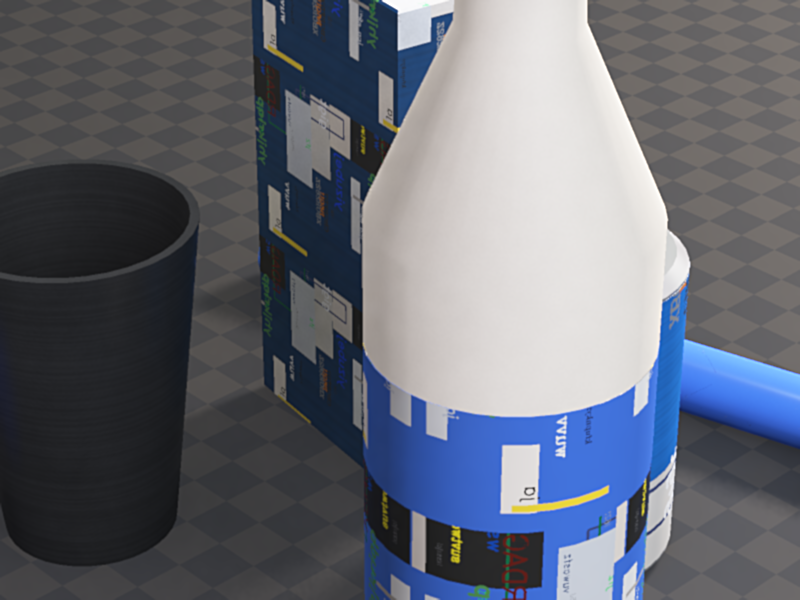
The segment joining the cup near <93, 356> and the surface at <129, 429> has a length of 3.4 cm.
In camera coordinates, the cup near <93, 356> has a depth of 71.2 cm.
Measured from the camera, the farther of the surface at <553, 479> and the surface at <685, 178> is the surface at <685, 178>.
